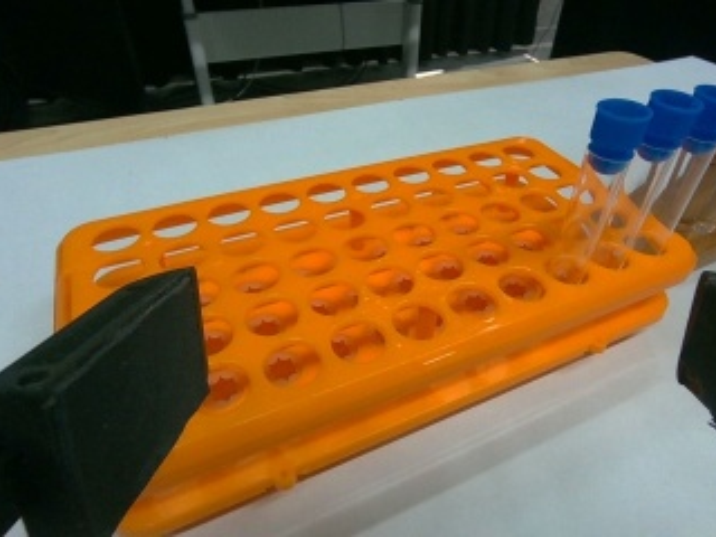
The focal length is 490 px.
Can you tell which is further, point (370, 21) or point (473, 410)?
point (370, 21)

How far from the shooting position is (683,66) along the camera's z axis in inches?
20.74

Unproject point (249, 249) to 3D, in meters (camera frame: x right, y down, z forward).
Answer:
(-0.043, -0.008, 0.200)

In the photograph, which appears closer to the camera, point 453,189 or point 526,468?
point 526,468

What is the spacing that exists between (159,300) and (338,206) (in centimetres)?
15.1

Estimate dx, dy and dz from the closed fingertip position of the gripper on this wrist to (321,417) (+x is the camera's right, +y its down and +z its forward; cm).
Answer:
(-3.0, 3.8, 3.7)

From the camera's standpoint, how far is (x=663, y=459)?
17.7cm

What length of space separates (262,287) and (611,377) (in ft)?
0.508

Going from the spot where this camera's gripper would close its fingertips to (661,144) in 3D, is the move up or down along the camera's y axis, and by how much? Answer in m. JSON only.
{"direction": "up", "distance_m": 0.049}

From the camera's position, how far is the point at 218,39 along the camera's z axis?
1573mm

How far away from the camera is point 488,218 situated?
8.72 inches

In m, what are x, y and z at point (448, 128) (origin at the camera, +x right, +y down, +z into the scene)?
(0.075, -0.115, 0.394)

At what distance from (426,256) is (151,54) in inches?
83.48

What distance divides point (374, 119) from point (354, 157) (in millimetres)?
69

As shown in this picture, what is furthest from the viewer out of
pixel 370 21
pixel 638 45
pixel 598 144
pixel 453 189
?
pixel 370 21

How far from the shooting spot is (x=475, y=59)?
7.738 feet

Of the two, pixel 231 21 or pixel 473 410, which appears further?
pixel 231 21

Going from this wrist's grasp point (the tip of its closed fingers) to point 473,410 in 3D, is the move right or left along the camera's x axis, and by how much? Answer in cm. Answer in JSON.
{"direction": "right", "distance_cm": 2.9}

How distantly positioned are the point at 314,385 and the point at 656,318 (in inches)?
6.34

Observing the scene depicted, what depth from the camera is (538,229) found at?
0.209 metres

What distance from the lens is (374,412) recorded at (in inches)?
6.53

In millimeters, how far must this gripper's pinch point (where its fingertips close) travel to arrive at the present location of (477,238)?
99

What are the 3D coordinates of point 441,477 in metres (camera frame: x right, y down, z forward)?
(0.031, 0.076, 0.175)

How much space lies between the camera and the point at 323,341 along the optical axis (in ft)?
0.529

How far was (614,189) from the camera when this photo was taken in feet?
0.513

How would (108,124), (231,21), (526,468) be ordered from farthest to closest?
(231,21), (108,124), (526,468)

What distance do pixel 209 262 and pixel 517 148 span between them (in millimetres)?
181
